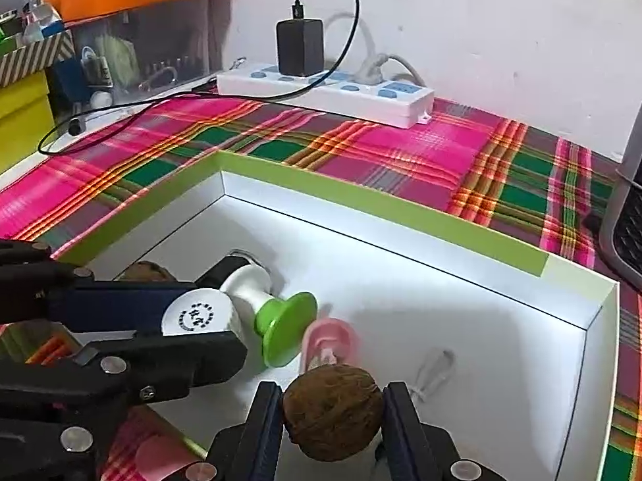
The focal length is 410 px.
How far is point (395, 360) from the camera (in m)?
0.170
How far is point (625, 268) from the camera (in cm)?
19.8
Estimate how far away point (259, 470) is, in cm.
8.2
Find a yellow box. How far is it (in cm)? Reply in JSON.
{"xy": [21, 120], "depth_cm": 34.2}
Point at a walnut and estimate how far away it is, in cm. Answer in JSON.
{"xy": [332, 408], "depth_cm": 10.6}
